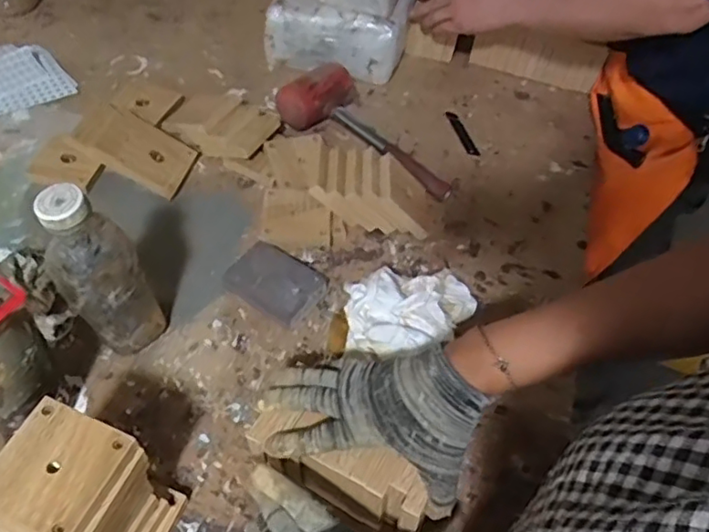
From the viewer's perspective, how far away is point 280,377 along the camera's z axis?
1.731ft

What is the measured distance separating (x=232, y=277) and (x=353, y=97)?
1.385ft

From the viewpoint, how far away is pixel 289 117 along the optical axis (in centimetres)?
88.7

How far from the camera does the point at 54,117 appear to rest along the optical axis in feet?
2.787

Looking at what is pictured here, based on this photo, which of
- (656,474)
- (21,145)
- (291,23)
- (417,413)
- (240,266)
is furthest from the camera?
(291,23)

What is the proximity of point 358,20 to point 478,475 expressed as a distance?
0.686m

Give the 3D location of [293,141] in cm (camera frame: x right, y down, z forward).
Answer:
(-8.6, -17.3, 84.0)

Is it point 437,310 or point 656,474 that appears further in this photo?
point 437,310

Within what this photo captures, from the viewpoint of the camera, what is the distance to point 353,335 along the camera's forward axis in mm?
626

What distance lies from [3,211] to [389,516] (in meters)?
0.593

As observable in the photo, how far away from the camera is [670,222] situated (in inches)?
40.80

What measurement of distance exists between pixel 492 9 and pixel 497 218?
0.322 metres

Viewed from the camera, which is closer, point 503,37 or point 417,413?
point 417,413

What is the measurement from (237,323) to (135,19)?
2.110 feet

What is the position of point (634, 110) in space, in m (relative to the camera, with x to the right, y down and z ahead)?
(0.445, -0.246, 0.986)

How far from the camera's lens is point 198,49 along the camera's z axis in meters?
1.006

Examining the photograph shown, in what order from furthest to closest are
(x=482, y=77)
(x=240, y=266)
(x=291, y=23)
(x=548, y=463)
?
(x=482, y=77), (x=291, y=23), (x=240, y=266), (x=548, y=463)

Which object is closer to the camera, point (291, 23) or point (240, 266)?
point (240, 266)

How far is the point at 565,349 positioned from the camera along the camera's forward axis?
464mm

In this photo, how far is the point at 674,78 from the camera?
887mm

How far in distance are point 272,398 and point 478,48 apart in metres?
0.782

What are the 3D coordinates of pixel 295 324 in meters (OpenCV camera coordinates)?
(-0.067, 0.065, 0.666)

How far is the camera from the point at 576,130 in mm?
958
